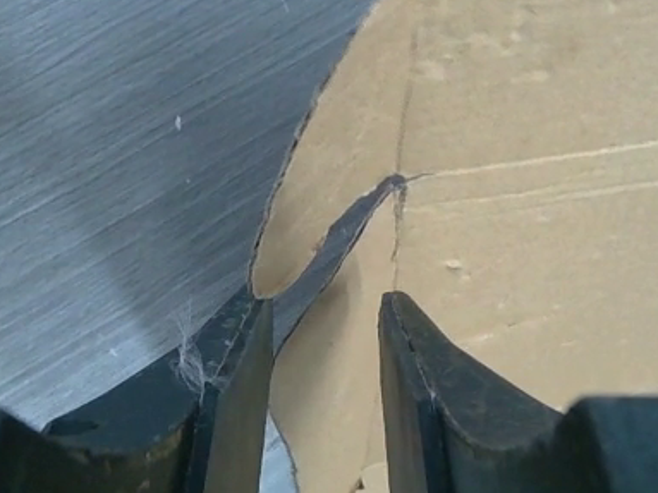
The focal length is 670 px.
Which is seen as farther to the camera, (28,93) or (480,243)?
(28,93)

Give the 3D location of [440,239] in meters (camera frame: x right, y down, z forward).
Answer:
(0.031, -0.002, 0.188)

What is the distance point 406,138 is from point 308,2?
0.696ft

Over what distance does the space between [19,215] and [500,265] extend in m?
0.21

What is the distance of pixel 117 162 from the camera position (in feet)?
1.03

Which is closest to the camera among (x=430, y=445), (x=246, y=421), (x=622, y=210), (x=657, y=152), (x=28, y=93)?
(x=430, y=445)

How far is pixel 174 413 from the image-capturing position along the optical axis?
0.256 ft

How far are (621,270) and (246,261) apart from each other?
0.600 ft

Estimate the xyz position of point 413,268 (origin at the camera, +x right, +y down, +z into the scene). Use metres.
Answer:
(0.024, 0.006, 0.197)

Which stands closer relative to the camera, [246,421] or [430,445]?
[430,445]

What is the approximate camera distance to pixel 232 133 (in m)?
0.33

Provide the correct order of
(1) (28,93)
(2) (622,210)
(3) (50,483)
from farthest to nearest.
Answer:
(1) (28,93) → (2) (622,210) → (3) (50,483)

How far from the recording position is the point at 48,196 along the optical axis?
0.30m

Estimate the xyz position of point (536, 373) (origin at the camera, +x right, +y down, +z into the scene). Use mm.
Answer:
(84, 51, 273)

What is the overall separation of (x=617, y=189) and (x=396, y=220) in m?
0.07

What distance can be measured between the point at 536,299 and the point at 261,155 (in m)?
0.16

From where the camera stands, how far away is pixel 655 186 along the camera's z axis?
190mm

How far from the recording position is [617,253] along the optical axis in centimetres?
21.6

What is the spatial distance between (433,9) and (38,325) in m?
0.25

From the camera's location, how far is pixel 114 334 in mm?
319

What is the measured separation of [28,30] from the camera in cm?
29.6

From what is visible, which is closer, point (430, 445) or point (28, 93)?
point (430, 445)

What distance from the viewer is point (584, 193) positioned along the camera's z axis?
0.608 ft
